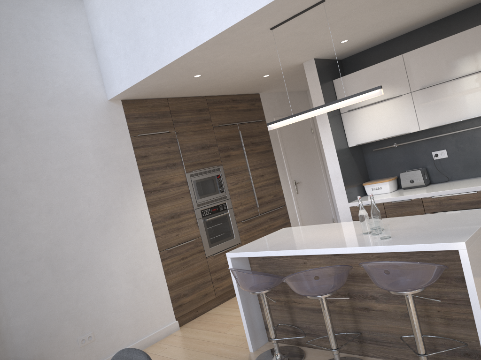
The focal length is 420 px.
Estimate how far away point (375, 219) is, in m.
2.694
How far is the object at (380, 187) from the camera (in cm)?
481.8
